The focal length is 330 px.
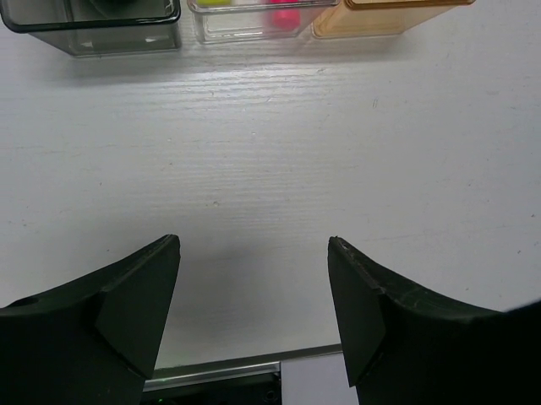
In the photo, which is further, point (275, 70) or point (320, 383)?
point (320, 383)

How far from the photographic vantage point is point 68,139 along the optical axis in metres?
0.22

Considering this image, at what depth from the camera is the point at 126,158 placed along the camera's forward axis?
0.757 ft

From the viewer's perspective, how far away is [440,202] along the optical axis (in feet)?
0.91

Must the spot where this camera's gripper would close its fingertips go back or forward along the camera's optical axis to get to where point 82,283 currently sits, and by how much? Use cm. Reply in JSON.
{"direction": "back", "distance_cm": 5.9}

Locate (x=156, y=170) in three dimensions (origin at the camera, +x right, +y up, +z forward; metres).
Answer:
(-0.076, 0.025, 0.236)

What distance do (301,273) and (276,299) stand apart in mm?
29

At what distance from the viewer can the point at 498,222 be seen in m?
0.29

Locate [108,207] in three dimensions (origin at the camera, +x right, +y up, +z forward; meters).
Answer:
(-0.111, -0.002, 0.236)

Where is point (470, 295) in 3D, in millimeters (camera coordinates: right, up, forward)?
(190, -83, 303)

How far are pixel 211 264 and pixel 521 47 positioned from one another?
30.0 centimetres

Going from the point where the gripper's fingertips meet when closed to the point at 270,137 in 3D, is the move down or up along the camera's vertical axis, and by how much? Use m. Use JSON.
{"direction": "up", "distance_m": 0.067}

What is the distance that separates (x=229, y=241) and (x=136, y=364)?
0.15 m

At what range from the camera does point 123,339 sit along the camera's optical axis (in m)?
0.09

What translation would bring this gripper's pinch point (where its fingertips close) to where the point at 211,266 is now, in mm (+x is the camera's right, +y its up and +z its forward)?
(-35, -30, 107)

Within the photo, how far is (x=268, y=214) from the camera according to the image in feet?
0.84

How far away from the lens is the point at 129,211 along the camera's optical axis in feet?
0.78

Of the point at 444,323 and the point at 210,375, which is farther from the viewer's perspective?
the point at 210,375

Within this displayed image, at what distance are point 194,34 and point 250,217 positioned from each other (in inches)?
5.26

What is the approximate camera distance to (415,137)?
0.26m

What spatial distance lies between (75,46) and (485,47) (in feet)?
0.96

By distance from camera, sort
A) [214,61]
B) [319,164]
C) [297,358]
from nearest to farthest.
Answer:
[214,61]
[319,164]
[297,358]

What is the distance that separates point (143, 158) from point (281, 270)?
135 mm

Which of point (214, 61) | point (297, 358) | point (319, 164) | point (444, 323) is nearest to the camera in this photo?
point (444, 323)

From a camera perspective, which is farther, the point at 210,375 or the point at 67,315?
the point at 210,375

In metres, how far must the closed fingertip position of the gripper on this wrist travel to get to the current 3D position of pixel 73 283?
0.07

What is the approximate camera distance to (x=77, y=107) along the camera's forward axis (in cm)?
21.9
